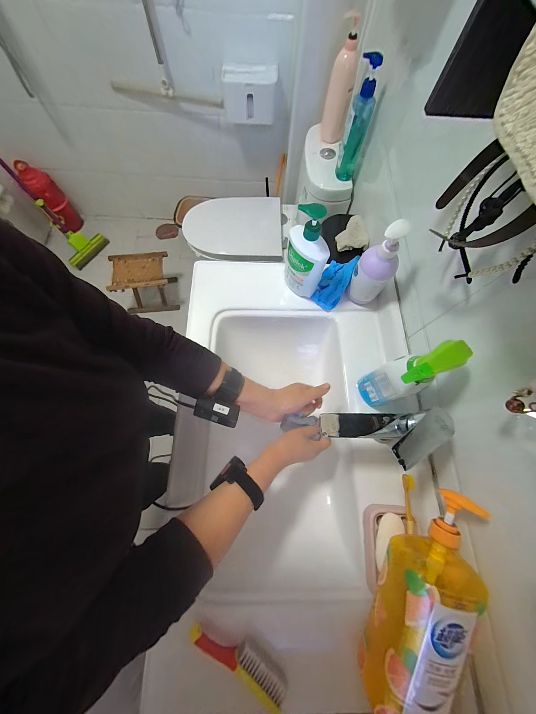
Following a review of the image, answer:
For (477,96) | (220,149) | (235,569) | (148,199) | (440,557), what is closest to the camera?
(477,96)

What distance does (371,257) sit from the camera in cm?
49.5

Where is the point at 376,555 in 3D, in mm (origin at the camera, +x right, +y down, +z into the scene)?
(178, 327, 402)

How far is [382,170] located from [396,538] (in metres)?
0.991

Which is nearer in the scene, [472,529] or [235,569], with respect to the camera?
[472,529]

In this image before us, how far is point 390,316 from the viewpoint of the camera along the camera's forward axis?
57.0 centimetres

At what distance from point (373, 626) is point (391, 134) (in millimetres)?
1158

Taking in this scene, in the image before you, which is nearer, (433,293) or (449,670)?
(449,670)

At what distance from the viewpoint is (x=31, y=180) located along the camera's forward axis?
1290mm

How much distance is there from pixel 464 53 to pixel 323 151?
2.418ft

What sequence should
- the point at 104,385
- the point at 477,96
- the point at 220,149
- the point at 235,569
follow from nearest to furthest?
the point at 104,385 → the point at 477,96 → the point at 235,569 → the point at 220,149

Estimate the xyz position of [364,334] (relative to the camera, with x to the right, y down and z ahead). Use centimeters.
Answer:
(23.7, -5.4, 59.8)

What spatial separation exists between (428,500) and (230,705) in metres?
0.435

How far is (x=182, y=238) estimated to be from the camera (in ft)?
5.361

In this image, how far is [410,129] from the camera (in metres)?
0.710

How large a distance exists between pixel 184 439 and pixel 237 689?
0.391m

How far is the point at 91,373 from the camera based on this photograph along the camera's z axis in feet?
0.748

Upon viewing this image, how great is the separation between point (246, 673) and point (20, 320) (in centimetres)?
53.0

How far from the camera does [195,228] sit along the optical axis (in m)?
1.285

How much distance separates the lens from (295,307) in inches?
23.27

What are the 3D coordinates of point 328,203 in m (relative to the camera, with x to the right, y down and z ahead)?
(0.211, -0.531, 0.850)

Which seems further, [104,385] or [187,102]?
[187,102]

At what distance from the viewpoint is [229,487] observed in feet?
1.237
